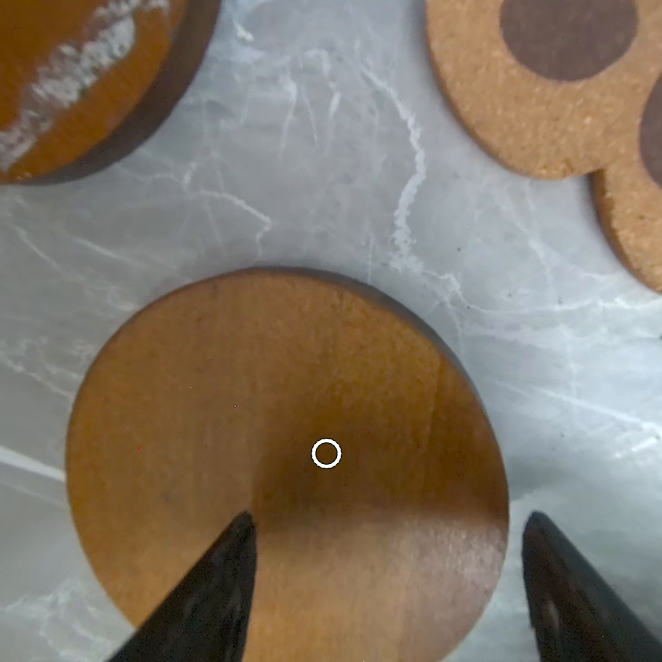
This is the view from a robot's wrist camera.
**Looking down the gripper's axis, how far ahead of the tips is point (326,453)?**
0.9 cm

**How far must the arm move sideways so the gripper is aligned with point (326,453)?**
1.4 cm to the left

